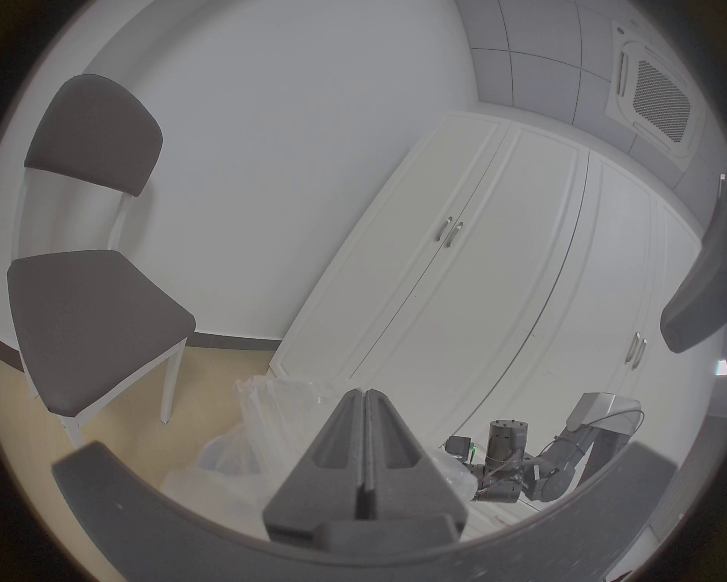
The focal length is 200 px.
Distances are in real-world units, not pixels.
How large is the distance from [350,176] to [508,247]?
79.8cm

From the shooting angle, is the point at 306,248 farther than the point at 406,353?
Yes

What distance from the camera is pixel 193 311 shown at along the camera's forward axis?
2.256 ft

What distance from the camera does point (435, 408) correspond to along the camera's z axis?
54.5cm

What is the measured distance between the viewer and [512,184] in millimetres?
573

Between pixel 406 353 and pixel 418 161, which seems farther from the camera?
pixel 418 161

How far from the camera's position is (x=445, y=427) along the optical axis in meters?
0.511

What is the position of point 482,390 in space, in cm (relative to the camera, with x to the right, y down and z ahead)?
(36.0, 29.7, 49.2)

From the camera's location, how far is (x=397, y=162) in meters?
1.069

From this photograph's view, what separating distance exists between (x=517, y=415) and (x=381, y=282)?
64.0cm

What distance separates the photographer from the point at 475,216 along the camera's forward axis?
0.625 metres

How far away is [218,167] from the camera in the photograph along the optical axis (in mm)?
512

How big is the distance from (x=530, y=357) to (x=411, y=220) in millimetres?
639

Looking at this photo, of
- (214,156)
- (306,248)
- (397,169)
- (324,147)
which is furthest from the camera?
(306,248)

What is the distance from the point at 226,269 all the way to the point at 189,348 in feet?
1.459

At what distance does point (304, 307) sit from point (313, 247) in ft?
1.075

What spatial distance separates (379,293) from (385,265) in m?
0.112

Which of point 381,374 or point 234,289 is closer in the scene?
point 381,374

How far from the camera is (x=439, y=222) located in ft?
2.253

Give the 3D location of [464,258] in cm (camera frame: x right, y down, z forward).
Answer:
(34.6, -11.3, 61.7)

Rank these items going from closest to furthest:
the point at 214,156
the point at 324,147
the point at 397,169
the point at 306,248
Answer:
1. the point at 214,156
2. the point at 324,147
3. the point at 397,169
4. the point at 306,248

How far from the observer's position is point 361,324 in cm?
74.0

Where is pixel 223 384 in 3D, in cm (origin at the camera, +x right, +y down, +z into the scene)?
(-62.5, 41.5, 71.6)
